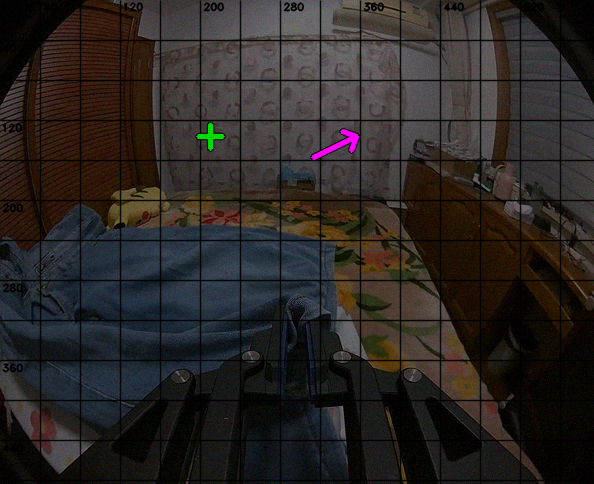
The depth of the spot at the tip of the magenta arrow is 5 feet.
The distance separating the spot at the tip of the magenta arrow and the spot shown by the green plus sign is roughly 4 feet.
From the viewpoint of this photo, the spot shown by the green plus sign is 6 feet away.
